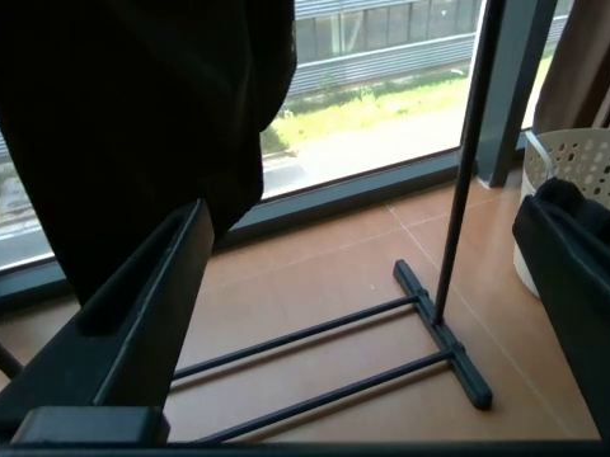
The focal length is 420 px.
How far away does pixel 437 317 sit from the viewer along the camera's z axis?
2.874 feet

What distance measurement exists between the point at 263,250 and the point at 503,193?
2.479 ft

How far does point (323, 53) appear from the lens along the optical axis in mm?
1003

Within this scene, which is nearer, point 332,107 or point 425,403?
point 425,403

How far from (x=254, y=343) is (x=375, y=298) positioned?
11.89 inches

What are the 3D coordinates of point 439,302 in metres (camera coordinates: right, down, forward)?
(0.284, 0.157, 0.848)

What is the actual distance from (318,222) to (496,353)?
596 mm

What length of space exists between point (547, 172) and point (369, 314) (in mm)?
478

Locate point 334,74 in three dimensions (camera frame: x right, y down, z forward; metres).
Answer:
(0.078, -0.393, 1.042)

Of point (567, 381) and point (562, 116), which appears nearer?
point (567, 381)

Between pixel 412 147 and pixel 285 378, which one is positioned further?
pixel 412 147

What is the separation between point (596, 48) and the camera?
97.3 centimetres

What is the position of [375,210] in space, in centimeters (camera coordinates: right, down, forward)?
(21.6, -5.5, 123.3)

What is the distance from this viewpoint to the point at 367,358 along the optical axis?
874 millimetres

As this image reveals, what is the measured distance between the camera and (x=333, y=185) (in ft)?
4.04

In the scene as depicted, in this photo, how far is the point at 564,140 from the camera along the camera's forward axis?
36.42 inches

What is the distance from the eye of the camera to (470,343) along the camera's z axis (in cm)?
86.8

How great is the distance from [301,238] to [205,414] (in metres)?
0.52

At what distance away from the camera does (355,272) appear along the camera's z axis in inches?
41.72

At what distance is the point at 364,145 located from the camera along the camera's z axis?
1.20 metres

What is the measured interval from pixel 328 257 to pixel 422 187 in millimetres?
393
